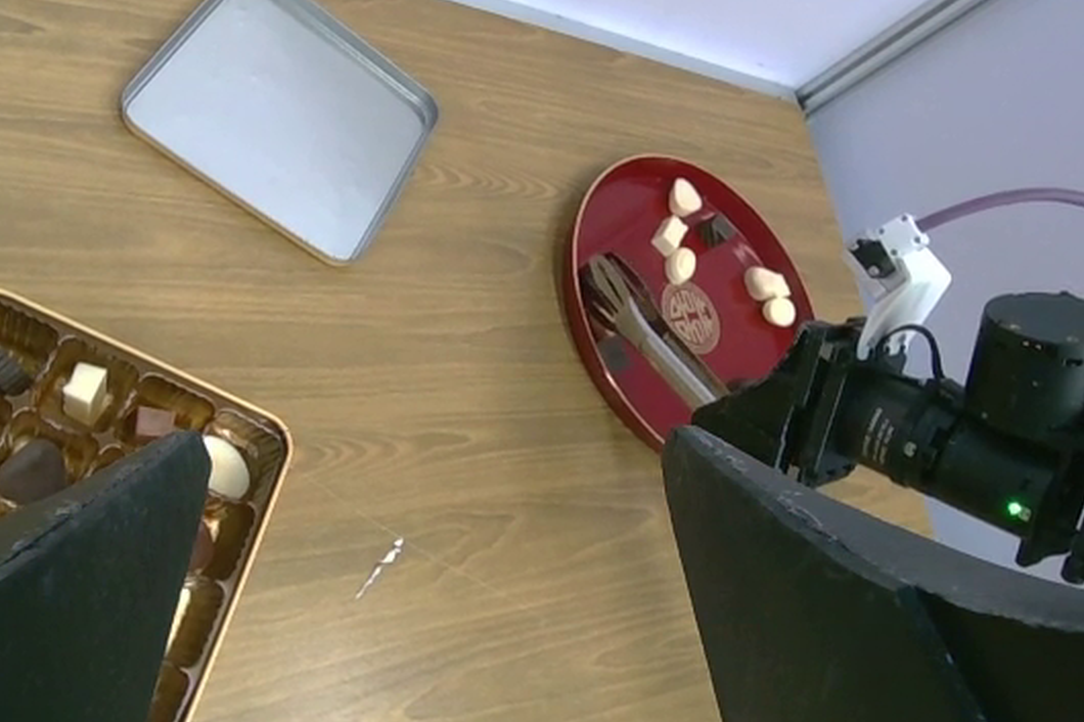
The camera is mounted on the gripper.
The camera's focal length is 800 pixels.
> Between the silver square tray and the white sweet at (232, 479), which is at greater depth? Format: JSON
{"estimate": "silver square tray"}
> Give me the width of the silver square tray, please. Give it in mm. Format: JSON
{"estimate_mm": 190}
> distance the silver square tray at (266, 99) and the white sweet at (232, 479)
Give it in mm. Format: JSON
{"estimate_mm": 285}
